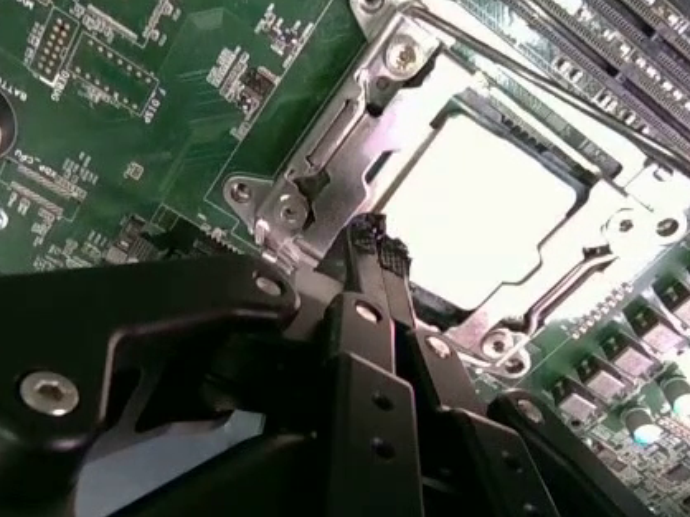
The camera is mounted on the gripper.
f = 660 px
The point at (56,217) is how far from the camera, in cm? No need to be exact. Write numbers in words.
=> Seventeen centimetres
The point at (519,70) is how far from the camera, in cm? No need to be exact. Write numbers in words.
=> Fifteen centimetres
Which one is more in the foreground, the point at (685,70) or the point at (230,317)?
=> The point at (230,317)
How far away does the point at (273,498) sit from the point where this was shot, in cm? No need to be exact. Write numbers in words.
=> Eight centimetres
